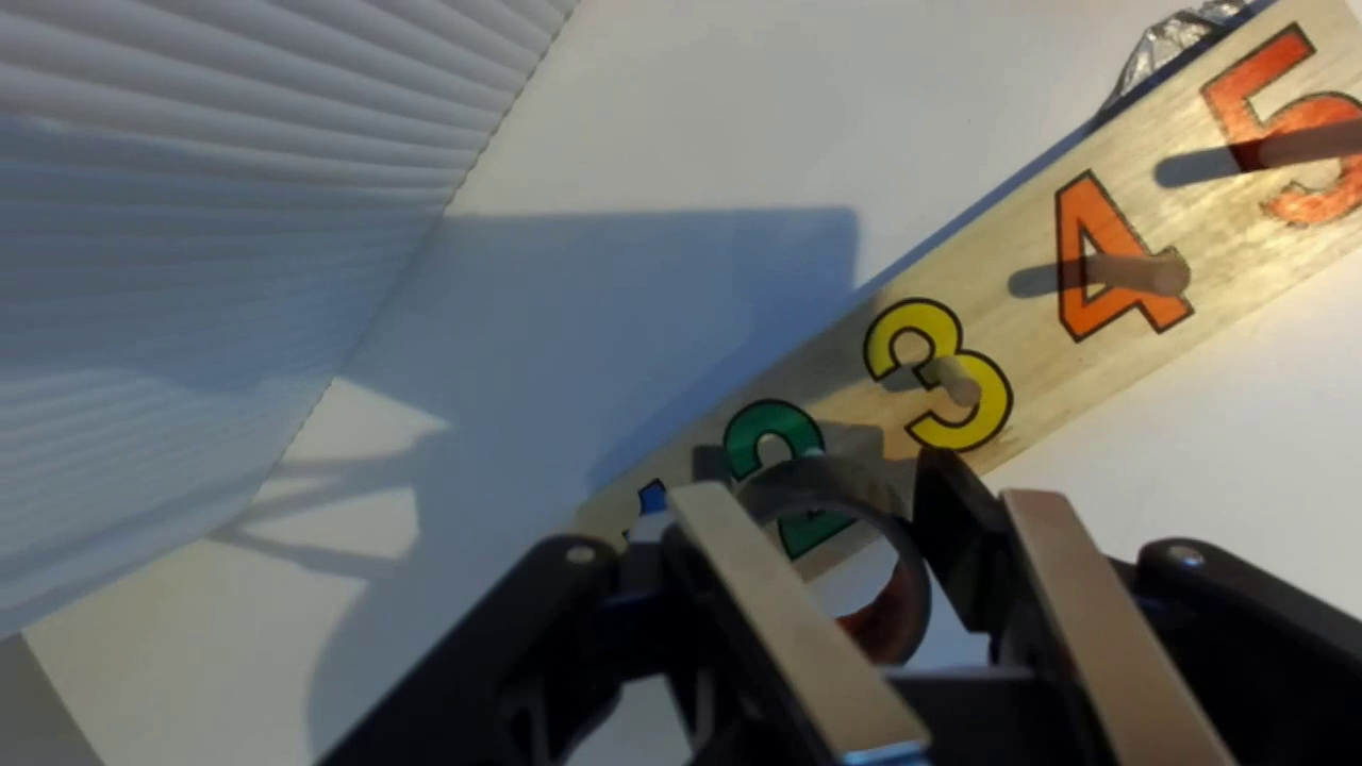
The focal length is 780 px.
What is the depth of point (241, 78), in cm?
12.6
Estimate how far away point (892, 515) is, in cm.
16.4
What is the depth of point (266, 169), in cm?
14.6
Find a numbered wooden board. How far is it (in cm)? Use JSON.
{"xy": [1057, 338], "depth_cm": 18.8}
